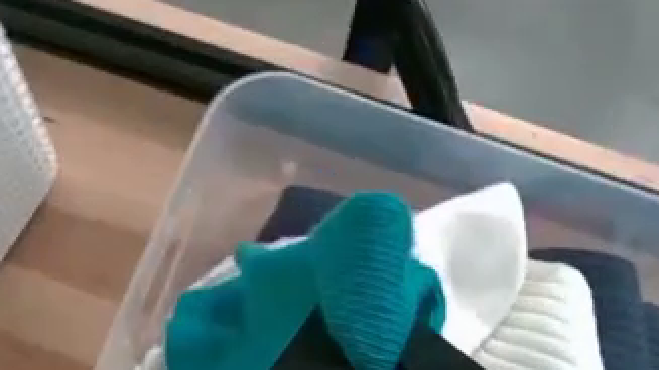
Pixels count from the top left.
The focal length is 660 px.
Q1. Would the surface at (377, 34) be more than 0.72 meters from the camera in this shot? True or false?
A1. false

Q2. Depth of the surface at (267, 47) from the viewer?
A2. 0.312 meters

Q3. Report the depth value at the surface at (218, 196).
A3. 0.284 meters

